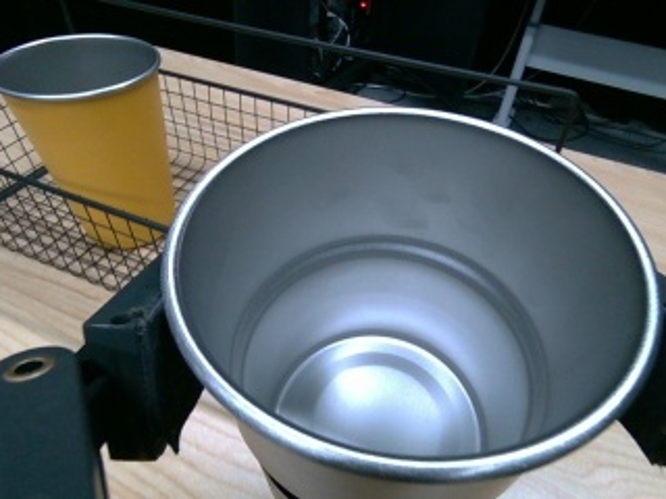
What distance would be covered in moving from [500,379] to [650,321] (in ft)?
0.15

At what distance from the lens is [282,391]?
0.391ft

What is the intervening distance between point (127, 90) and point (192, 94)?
0.26 metres

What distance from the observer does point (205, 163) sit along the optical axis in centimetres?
38.3

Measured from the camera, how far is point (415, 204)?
107 mm

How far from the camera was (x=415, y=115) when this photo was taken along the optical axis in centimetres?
9.6

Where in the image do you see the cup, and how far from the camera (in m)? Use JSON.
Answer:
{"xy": [411, 302], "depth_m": 0.123}

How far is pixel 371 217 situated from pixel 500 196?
1.19 inches

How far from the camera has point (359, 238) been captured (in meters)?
0.11

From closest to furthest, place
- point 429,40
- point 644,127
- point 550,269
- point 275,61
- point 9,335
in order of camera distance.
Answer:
1. point 550,269
2. point 9,335
3. point 275,61
4. point 429,40
5. point 644,127

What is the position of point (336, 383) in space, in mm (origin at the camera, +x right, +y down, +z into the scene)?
(1, 37, 123)

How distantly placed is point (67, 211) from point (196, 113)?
0.17 metres

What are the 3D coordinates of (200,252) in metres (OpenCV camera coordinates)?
(-0.023, 0.001, 0.081)

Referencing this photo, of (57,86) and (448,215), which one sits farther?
(57,86)

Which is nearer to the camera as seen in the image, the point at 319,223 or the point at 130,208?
the point at 319,223

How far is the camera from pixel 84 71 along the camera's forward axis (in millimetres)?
283

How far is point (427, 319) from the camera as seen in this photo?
12.3cm

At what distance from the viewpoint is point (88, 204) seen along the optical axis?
21.7cm
